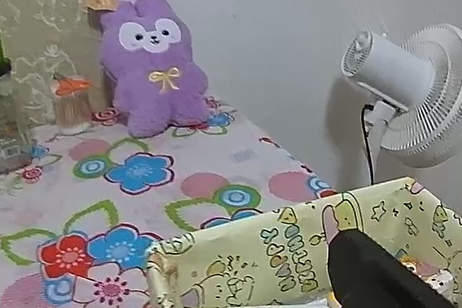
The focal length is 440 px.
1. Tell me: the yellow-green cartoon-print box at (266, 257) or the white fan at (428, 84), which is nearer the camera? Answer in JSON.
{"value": "yellow-green cartoon-print box"}
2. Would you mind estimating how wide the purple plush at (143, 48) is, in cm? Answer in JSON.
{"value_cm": 11.7}
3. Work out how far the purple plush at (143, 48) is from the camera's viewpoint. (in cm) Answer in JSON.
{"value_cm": 56.2}
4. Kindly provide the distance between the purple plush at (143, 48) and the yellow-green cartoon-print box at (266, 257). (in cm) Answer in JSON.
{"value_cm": 40.9}
